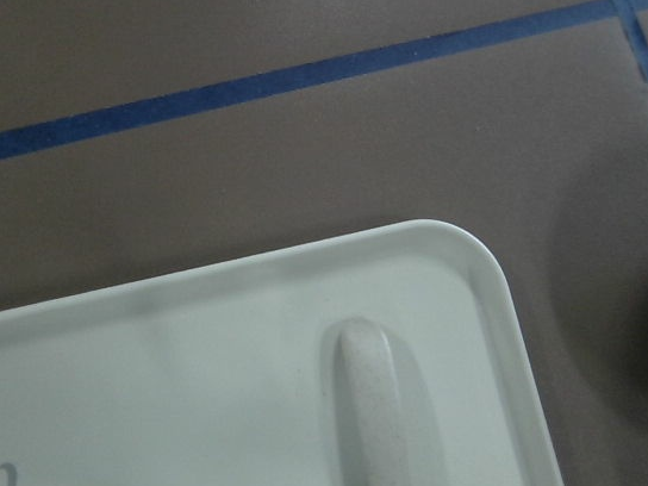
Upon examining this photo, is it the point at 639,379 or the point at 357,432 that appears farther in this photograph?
the point at 639,379

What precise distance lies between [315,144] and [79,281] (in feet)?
0.337

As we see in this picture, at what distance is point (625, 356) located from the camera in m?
0.238

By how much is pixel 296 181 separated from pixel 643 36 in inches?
7.35

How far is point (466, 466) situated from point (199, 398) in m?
0.105

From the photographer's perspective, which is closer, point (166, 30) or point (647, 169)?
point (166, 30)

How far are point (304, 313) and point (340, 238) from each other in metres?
0.032

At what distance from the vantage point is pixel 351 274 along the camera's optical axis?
0.217 m

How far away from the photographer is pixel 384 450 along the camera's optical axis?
0.210 meters

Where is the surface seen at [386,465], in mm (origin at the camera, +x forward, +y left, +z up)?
(210, -23, -83)

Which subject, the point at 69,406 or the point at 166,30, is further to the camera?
the point at 166,30

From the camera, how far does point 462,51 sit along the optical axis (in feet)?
0.796

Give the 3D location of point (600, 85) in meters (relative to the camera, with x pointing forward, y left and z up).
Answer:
(0.255, -0.128, 0.073)

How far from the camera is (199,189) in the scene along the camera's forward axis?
212 millimetres

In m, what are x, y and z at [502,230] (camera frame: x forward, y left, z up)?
(0.235, -0.075, 0.005)

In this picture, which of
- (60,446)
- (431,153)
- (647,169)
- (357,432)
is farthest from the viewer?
(647,169)

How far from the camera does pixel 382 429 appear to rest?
21.1cm

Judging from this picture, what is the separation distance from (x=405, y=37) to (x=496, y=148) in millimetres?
62

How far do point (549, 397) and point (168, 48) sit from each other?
8.21 inches

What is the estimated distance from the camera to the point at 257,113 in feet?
0.724

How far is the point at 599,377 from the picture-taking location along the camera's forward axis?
0.770ft

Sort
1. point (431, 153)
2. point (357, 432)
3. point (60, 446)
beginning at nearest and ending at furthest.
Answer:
point (60, 446)
point (357, 432)
point (431, 153)

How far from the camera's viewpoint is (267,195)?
0.217 metres
